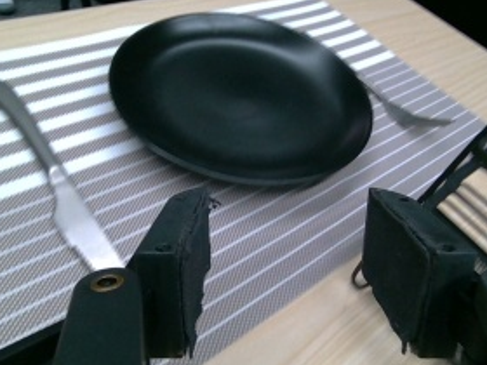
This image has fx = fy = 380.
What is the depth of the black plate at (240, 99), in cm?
29.0
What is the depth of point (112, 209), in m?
0.239
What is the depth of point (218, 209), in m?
0.254
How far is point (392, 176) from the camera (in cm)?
30.4
